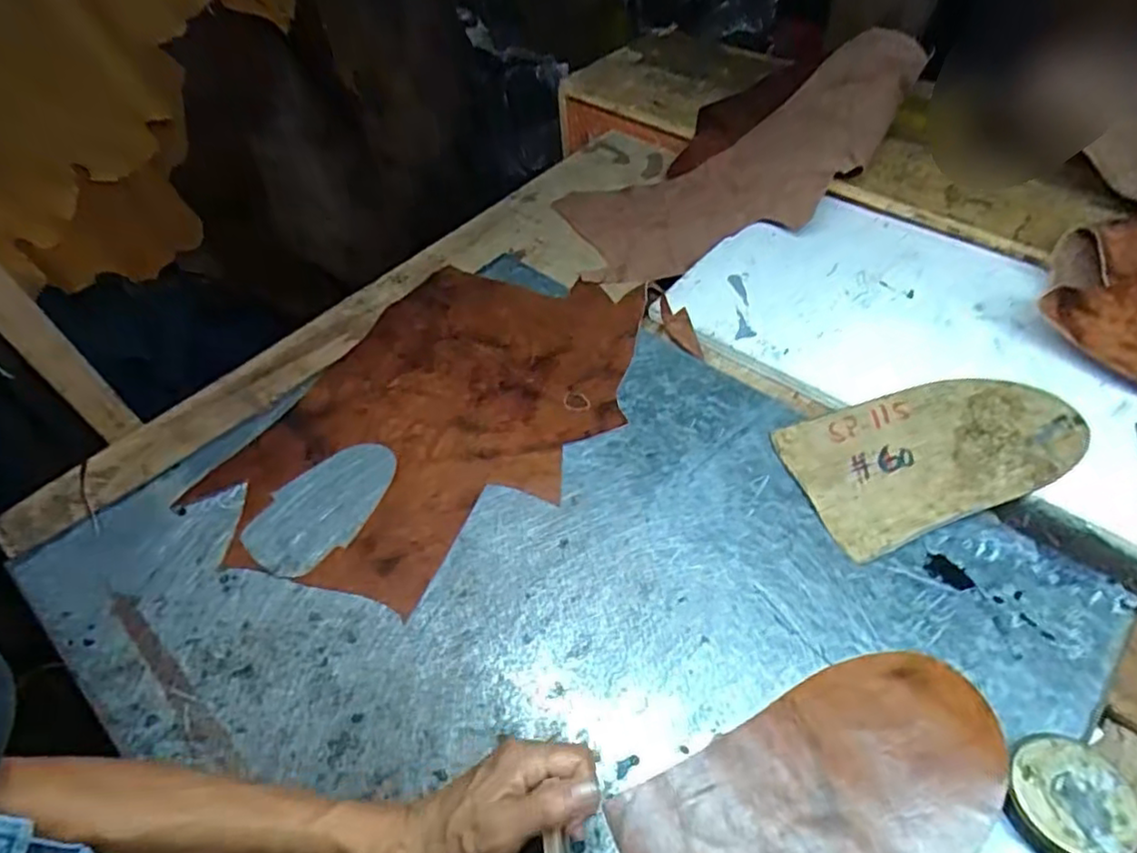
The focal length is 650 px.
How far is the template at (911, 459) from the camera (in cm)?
63.1
